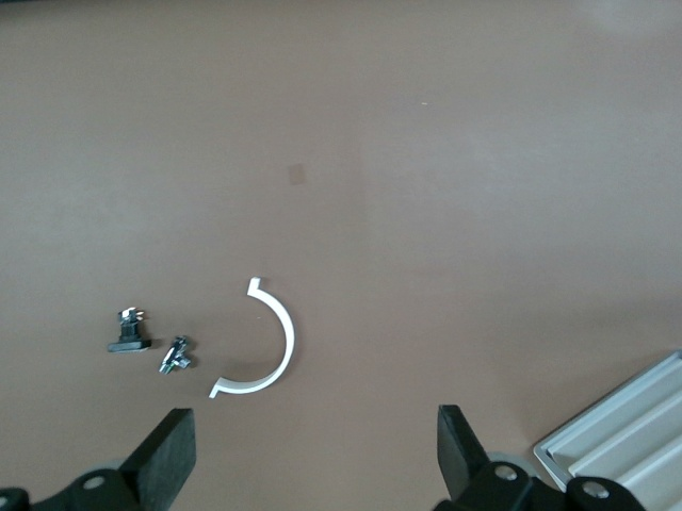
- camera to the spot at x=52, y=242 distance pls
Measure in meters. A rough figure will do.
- 0.62m.
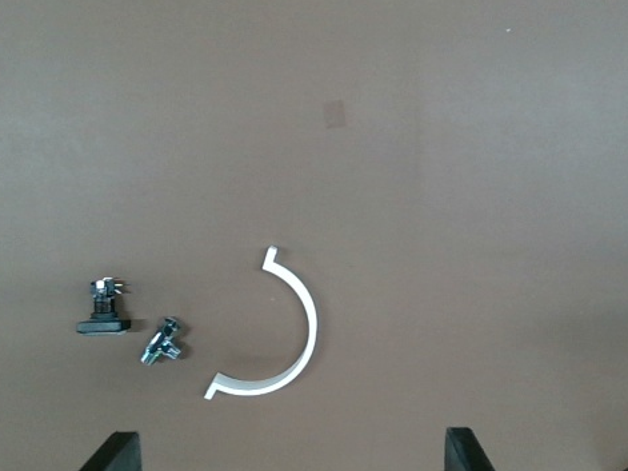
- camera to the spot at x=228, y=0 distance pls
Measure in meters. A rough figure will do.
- 0.57m.
